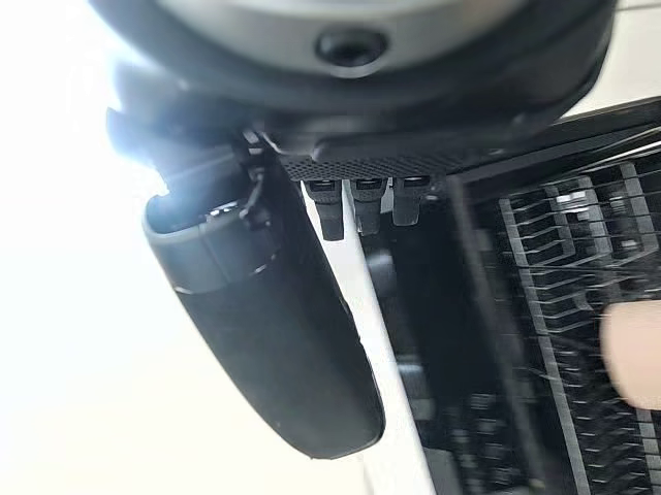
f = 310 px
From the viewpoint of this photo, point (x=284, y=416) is 0.08 metres away.
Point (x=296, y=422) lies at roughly 0.08 metres from the camera.
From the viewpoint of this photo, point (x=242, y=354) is 0.07 metres away.
